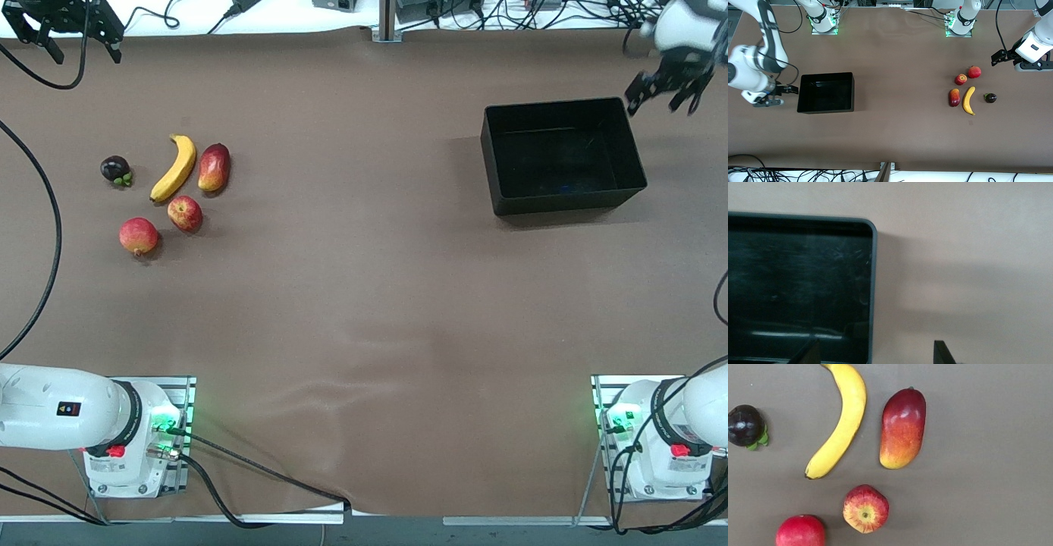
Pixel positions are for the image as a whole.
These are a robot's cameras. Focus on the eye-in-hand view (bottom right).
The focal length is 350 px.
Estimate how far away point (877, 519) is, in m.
0.51
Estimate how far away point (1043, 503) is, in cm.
56.2
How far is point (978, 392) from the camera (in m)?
0.54
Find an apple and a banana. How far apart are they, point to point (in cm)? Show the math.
Apple: pixel (866, 507), depth ≈ 51.1 cm
Banana: pixel (842, 415), depth ≈ 51.4 cm
Offset across the image ≈ 14.0 cm
Depth offset = 51.4 − 51.1 = 0.3 cm
Distance = √(offset across the image² + depth offset²) = √(14.0² + 0.3²) = 14.0 cm
